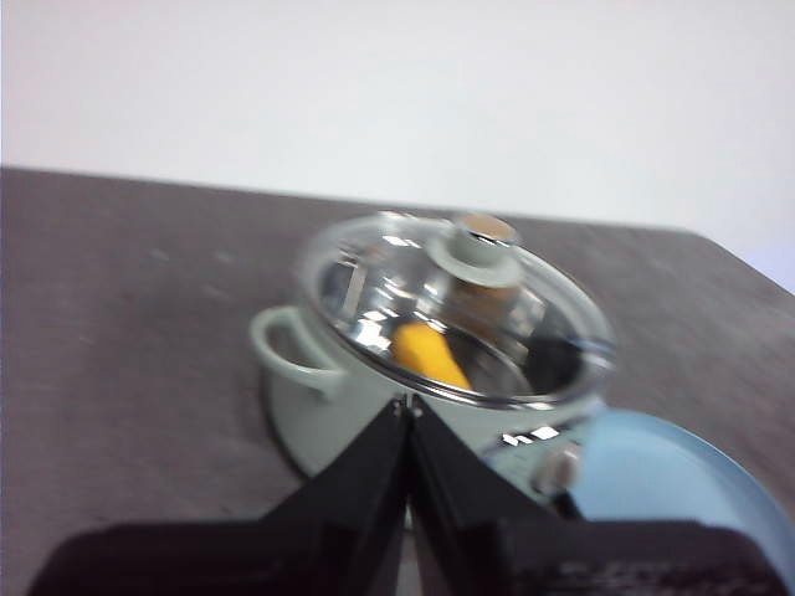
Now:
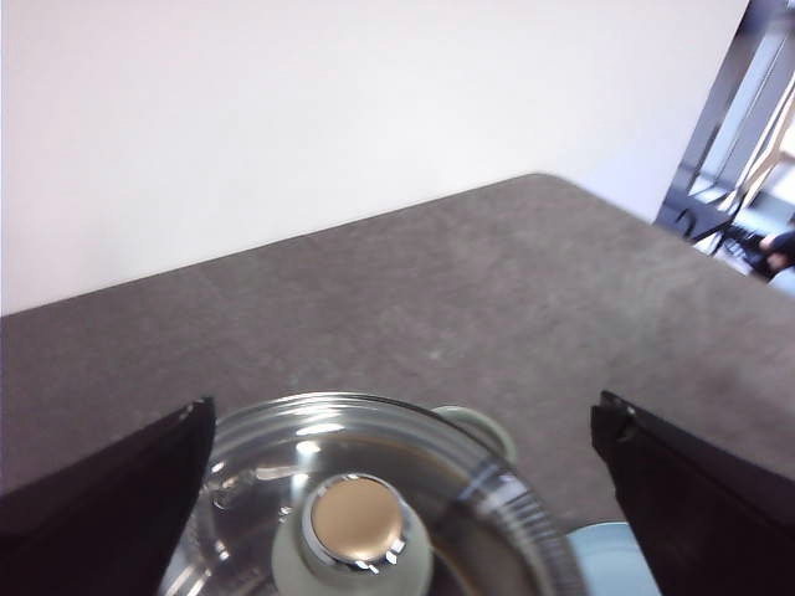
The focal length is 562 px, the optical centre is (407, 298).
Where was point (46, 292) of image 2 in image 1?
[287, 179]
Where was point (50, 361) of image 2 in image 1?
[280, 214]
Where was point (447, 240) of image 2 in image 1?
[586, 245]
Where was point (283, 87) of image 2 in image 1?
[492, 82]
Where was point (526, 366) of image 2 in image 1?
[625, 333]
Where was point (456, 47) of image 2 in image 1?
[637, 92]
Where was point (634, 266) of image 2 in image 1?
[757, 312]
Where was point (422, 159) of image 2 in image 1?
[583, 180]
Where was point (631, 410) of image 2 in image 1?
on the gripper
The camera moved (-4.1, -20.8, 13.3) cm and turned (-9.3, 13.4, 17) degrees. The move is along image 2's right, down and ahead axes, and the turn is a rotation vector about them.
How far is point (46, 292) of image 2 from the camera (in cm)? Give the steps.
In image 1: (287, 179)
Lens distortion: small
Corrected for the turn = (287, 179) rotated by (9.3, -13.4, -17) degrees = (82, 133)
Disparity in y = 133 - 292 = -159 px
Pixels from centre = 133 - 298 = -165 px
Depth = (focal length * move down - pixels from centre * move ahead) / disparity = (562 * (-20.8) - (-165) * 13.3) / (-159) = (-11689.6 - (-2194.5)) / (-159) = -9495.1 / (-159) = 59.7 cm
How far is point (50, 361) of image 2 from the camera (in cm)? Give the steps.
In image 1: (280, 214)
Lens distortion: small
Corrected for the turn = (280, 214) rotated by (9.3, -13.4, -17) degrees = (89, 174)
Disparity in y = 174 - 361 = -187 px
Pixels from centre = 174 - 298 = -124 px
Depth = (focal length * move down - pixels from centre * move ahead) / disparity = (562 * (-20.8) - (-124) * 13.3) / (-187) = (-11689.6 - (-1649.2)) / (-187) = -10040.4 / (-187) = 53.7 cm
